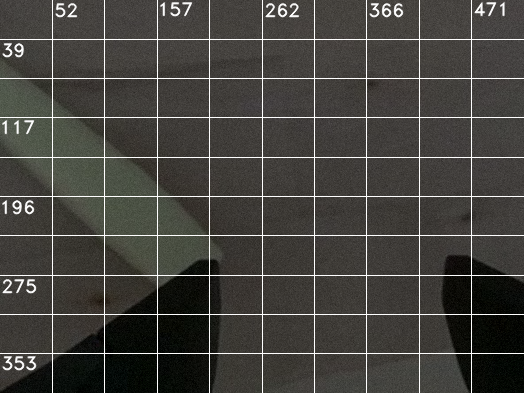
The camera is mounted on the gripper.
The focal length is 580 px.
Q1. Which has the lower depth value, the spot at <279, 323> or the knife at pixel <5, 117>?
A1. the knife at pixel <5, 117>

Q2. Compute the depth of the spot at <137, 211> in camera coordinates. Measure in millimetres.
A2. 143 mm

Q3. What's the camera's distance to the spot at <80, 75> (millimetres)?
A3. 151 mm

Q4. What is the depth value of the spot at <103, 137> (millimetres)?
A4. 152 mm

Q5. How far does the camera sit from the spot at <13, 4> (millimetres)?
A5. 147 mm

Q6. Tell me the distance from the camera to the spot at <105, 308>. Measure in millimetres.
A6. 154 mm

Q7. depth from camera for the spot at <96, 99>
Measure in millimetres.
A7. 152 mm

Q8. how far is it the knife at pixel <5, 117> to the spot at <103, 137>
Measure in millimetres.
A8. 24 mm

